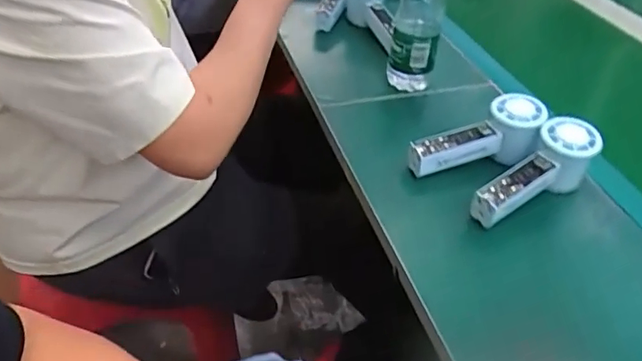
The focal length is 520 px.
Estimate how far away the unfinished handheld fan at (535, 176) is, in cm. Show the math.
Edge pixels: (487, 229), (591, 125)
Actual size ≈ 14.8 cm
Apparent size = √((591 - 487)² + (229 - 125)²) = 147 px
Depth = focal length · actual size / apparent size = 520 · 14.8 / 147 = 52.4 cm
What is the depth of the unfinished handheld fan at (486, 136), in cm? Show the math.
Edge pixels: (415, 177), (546, 107)
Actual size ≈ 16.3 cm
Apparent size = √((546 - 415)² + (177 - 107)²) = 149 px
Depth = focal length · actual size / apparent size = 520 · 16.3 / 149 = 56.9 cm
